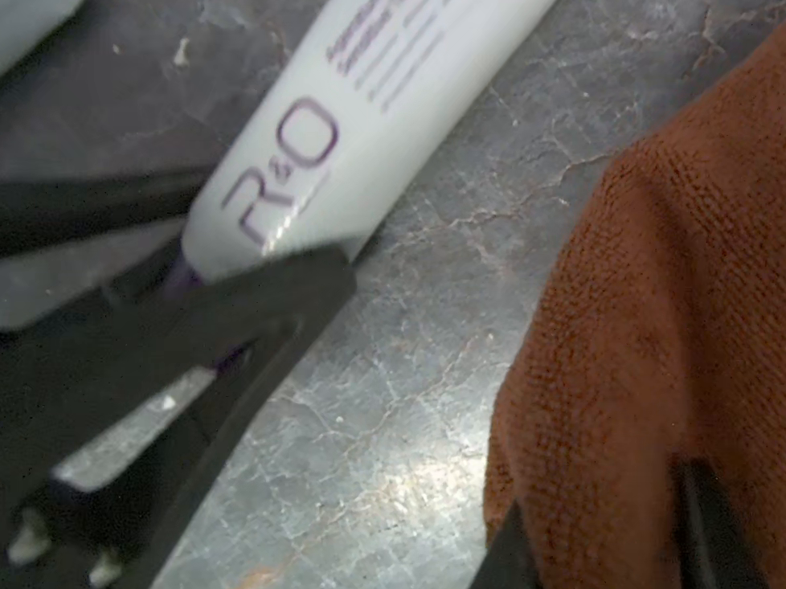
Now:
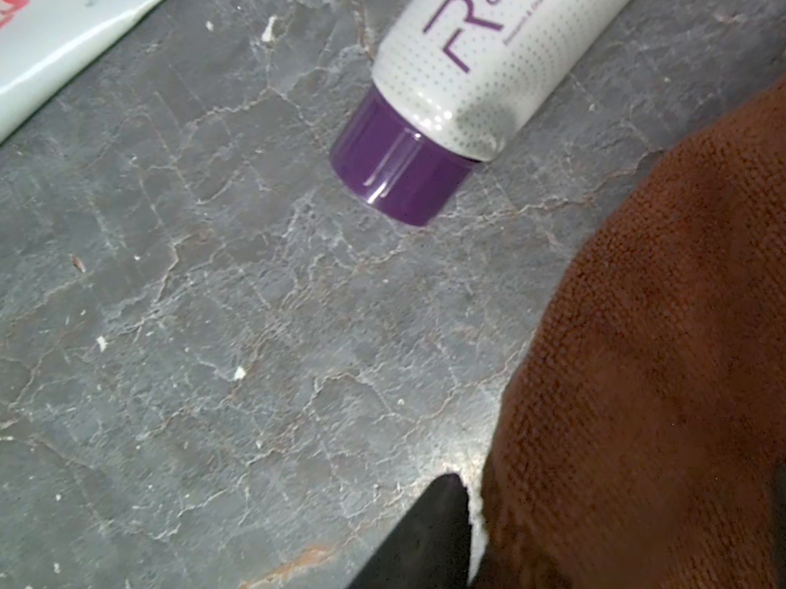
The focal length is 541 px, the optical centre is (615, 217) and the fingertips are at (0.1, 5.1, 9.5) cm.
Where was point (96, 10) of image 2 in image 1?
out of view
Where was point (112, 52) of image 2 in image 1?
[8, 79]
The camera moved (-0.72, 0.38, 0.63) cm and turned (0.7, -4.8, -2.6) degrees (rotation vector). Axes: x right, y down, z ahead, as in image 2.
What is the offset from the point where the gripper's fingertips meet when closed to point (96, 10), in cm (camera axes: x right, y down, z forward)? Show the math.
In image 1: out of view, so can't triangulate
Depth by eye ≈ 14.8 cm
Right of the camera ≈ -14.3 cm
Down from the camera ≈ -5.3 cm
From the fingertips = (right, down, depth) - fingertips = (-14.3, -5.3, 14.8) - (0.1, 5.1, 9.5) = (-14.4, -10.4, 5.3) cm
Is that point where the fingertips would close? no
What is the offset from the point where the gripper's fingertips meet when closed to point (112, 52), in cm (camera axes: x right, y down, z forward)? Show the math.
In image 1: (8, 79)
Lens distortion: small, but non-square pixels can throw off triangulation
Depth by eye ≈ 16.1 cm
Right of the camera ≈ -15.0 cm
Down from the camera ≈ -4.6 cm
From the fingertips = (right, down, depth) - fingertips = (-15.0, -4.6, 16.1) - (0.1, 5.1, 9.5) = (-15.1, -9.7, 6.6) cm
Is that point where the fingertips would close? no
